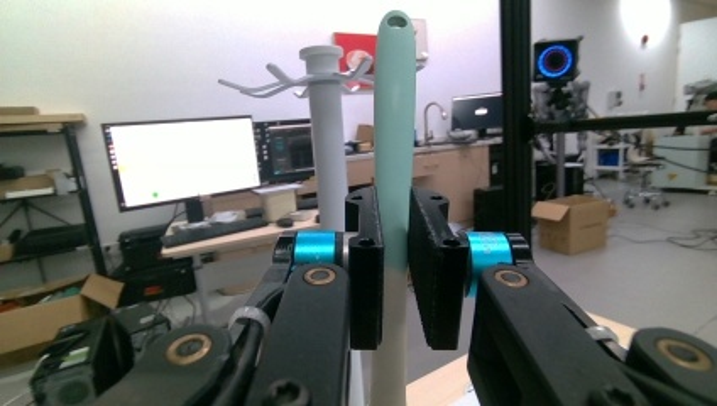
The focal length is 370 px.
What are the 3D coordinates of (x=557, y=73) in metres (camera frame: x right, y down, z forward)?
(0.689, -0.443, 1.253)

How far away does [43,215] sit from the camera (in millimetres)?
2424

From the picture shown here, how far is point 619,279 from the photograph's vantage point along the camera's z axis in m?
2.272

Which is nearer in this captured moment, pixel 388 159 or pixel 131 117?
pixel 388 159

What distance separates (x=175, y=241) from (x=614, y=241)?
3.210 metres

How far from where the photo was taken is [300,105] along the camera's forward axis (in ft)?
10.084

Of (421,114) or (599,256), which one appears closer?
(599,256)

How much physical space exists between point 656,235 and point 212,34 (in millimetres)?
3887

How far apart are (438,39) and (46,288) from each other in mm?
3674

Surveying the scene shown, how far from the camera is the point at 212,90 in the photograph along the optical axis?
275.5 centimetres

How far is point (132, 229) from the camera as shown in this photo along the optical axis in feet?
8.647

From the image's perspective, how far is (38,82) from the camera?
7.533 ft

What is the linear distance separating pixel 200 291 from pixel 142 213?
120.6cm

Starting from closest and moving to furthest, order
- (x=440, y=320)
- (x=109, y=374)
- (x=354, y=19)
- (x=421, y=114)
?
(x=440, y=320)
(x=109, y=374)
(x=354, y=19)
(x=421, y=114)

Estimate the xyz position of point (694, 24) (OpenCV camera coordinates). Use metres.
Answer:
(4.288, -2.261, 4.646)

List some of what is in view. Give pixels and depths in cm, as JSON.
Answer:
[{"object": "long mint-green plastic handle", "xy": [393, 153], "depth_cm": 9.9}]

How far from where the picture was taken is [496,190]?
3285 millimetres

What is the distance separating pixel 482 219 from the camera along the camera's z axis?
3262 millimetres
